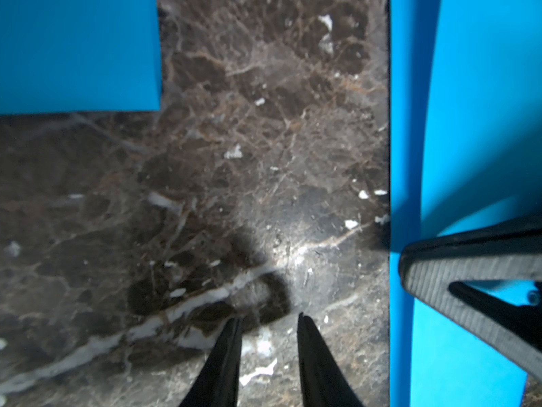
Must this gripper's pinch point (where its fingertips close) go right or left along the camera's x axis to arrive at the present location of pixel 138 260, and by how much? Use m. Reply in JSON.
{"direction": "left", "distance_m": 0.044}

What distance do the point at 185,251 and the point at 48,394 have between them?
0.215ft

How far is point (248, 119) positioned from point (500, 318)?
10.7 cm

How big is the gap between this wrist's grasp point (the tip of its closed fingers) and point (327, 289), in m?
0.032

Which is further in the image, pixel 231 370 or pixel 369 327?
pixel 369 327

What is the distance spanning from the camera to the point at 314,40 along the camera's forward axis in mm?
80

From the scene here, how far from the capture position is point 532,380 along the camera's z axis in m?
0.206

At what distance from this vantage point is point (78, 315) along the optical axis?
7.6cm

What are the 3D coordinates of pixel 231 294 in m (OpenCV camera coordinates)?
(-0.016, 0.034, 0.093)

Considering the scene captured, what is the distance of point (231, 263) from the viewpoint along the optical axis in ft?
0.293

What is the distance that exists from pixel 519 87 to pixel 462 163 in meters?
0.039

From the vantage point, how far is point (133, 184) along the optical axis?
72mm

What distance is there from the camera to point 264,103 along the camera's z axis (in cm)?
7.9

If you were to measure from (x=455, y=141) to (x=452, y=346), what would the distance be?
0.349ft

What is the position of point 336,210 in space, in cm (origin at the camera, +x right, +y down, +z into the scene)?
(2.8, 0.3, 9.9)

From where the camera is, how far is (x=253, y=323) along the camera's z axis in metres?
0.099

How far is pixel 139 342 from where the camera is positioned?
0.085m

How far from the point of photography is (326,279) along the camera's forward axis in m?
0.106

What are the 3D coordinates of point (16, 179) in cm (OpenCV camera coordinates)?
(-7.2, -0.6, 6.2)

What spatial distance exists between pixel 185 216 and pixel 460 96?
123mm

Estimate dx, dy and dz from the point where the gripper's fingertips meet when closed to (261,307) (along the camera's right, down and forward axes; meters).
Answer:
(-0.002, -0.006, 0.002)

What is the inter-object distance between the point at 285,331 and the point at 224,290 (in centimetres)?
3.7

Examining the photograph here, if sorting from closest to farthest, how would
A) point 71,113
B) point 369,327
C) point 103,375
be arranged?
point 71,113 → point 103,375 → point 369,327

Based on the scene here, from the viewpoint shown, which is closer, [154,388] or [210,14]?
[210,14]

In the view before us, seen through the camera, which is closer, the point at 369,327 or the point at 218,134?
the point at 218,134

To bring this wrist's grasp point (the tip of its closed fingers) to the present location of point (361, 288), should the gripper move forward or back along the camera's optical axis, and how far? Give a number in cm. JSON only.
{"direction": "forward", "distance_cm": 1.9}

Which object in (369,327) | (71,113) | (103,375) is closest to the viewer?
(71,113)
